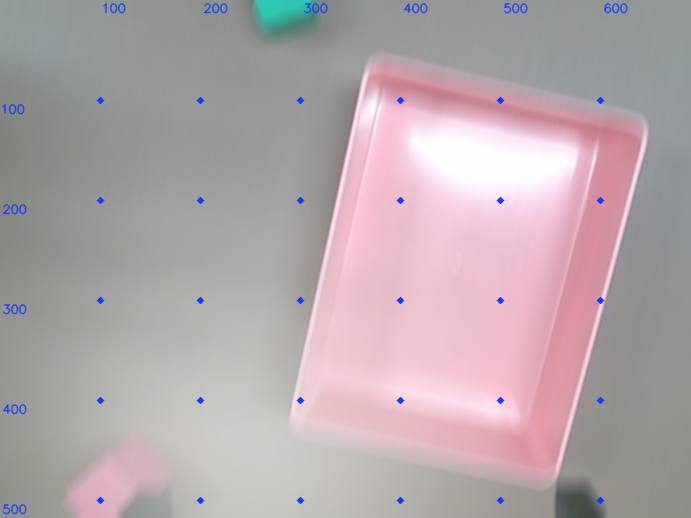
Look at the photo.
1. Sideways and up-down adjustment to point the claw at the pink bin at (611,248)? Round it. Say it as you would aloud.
right by nineteen centimetres, up by two centimetres
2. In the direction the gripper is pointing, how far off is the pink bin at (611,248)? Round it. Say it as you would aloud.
thirty-nine centimetres
